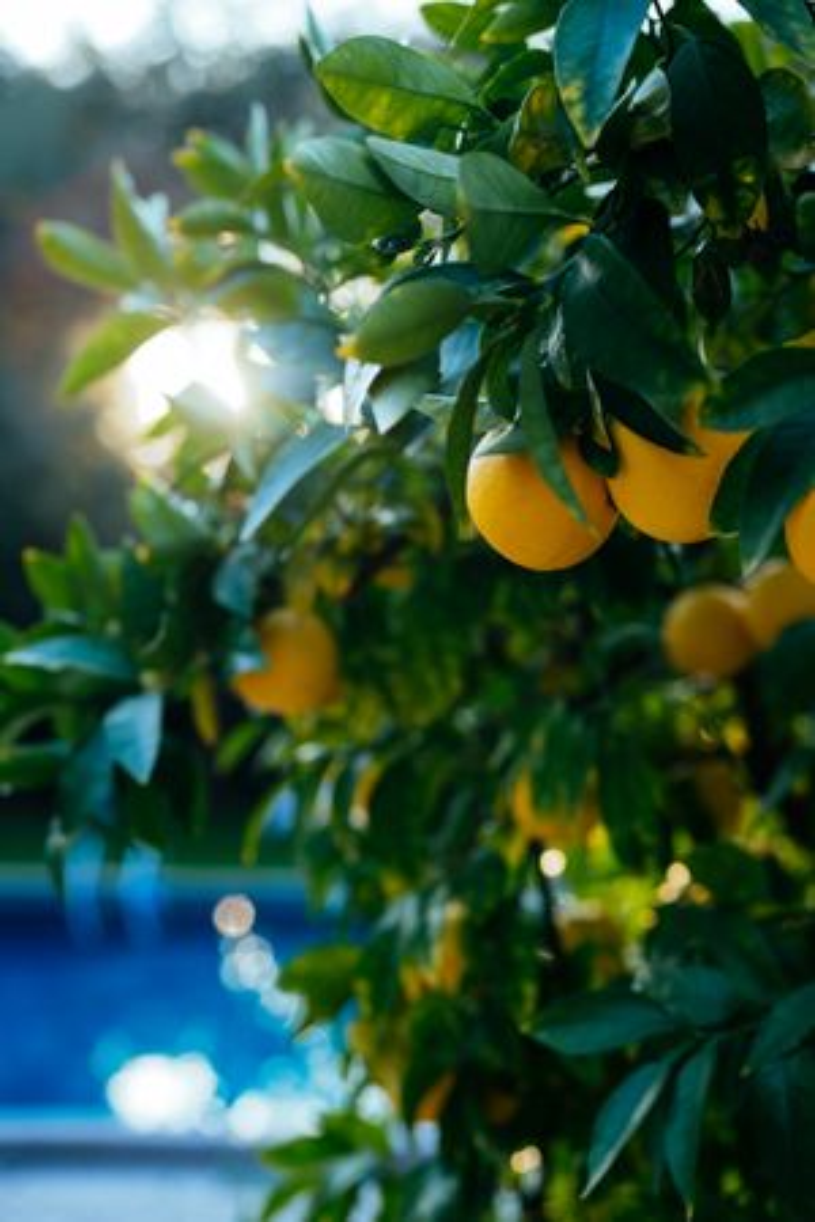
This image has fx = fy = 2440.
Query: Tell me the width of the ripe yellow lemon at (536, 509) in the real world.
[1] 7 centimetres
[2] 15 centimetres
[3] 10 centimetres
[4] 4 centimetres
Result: 1
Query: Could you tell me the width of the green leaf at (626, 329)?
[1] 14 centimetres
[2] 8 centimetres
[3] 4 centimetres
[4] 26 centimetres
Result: 3
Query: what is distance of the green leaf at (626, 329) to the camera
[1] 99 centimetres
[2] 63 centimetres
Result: 1
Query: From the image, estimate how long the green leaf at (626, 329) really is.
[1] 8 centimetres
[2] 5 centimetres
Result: 1
